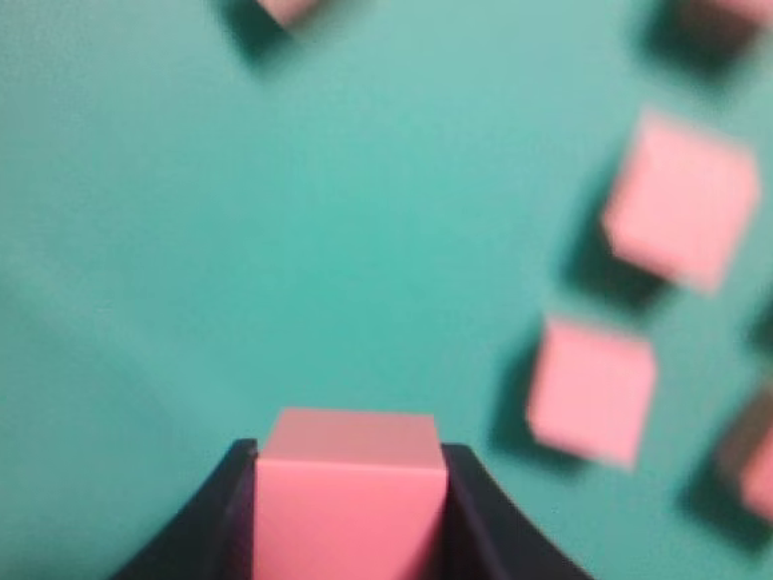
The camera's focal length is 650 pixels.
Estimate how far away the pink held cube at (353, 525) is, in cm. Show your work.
Actual size ≈ 2.8 cm
Edges: (254, 521), (435, 530)
Size in pixels = sqrt((435 - 254)^2 + (530 - 521)^2) = 181 px
Depth = focal length * actual size / size in pixels = 650 * 2.8 / 181 = 10.1 cm
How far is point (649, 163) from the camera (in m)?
0.172
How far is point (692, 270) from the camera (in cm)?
17.7
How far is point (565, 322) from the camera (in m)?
0.214
